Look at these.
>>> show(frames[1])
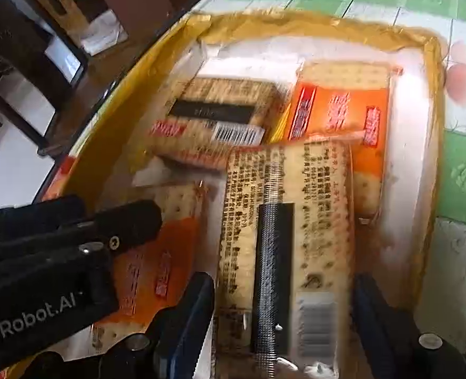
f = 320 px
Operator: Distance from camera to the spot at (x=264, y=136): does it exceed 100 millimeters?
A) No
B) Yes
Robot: B)
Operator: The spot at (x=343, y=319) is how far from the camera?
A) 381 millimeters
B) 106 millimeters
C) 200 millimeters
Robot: B)
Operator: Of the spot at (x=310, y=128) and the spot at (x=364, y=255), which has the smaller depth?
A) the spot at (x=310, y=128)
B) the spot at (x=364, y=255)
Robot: B)
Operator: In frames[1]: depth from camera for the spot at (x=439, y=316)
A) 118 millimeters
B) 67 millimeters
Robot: A)
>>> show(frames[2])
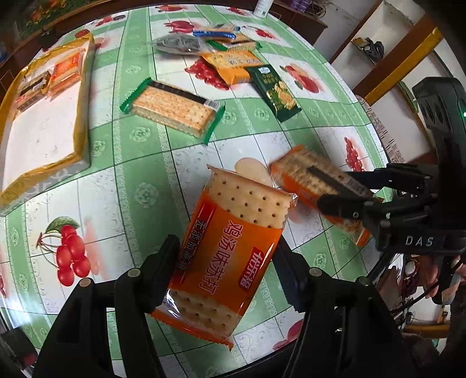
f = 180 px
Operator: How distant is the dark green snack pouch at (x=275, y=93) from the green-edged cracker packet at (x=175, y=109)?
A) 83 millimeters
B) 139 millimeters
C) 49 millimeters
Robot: B)
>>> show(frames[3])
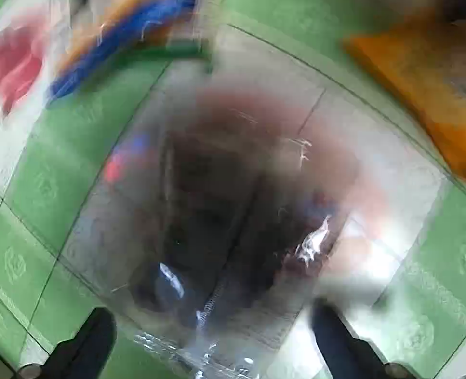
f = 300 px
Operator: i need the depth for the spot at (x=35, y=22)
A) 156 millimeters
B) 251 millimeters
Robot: A)
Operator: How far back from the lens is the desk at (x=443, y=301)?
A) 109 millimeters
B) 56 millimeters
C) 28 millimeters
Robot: A)
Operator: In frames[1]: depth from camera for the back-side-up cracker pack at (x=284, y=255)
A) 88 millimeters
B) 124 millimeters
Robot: B)
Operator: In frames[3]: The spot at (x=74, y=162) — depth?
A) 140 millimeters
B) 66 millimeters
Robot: A)
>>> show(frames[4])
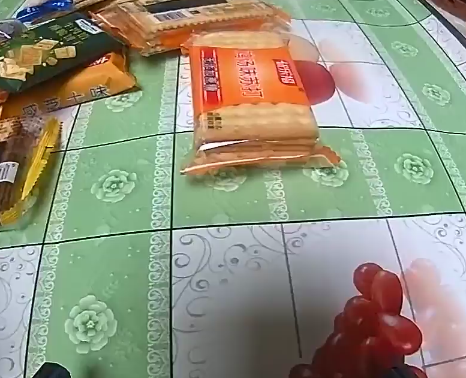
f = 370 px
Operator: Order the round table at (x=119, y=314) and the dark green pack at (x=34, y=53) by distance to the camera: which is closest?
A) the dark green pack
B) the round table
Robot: B)
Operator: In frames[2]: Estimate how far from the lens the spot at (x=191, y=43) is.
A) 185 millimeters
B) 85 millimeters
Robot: A)
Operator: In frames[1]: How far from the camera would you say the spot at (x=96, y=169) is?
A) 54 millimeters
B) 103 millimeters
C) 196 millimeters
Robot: C)
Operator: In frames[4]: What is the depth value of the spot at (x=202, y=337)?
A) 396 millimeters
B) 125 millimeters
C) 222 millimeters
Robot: B)
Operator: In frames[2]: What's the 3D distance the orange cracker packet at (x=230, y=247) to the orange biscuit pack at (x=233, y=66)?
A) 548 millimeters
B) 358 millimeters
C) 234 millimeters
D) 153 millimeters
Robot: C)
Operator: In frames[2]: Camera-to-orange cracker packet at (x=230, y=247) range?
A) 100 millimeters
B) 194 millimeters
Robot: A)
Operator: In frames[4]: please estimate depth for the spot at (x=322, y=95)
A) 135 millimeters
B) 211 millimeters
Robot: B)
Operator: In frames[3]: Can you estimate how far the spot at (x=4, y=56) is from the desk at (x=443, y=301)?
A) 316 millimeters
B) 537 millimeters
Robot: A)
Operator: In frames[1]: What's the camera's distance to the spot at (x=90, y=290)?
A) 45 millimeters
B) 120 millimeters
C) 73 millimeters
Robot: C)
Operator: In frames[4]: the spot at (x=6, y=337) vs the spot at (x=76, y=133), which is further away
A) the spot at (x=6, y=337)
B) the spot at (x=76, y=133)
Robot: B)
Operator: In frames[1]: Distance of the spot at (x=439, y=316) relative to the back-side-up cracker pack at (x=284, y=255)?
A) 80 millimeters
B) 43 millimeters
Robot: A)
